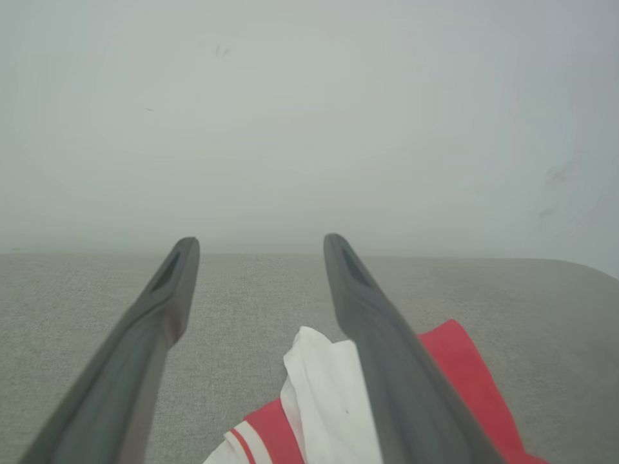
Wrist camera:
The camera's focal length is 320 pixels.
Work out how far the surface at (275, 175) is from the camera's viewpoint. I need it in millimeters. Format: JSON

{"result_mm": 555}

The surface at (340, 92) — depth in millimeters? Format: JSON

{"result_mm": 516}

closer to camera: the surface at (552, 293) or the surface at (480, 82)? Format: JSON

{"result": "surface at (552, 293)"}

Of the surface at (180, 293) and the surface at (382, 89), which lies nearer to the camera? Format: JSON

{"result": "surface at (180, 293)"}

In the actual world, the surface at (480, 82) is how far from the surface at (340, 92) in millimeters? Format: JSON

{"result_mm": 259}

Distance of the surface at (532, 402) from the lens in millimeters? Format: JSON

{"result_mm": 291}

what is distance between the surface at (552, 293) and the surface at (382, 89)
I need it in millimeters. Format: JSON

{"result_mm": 397}

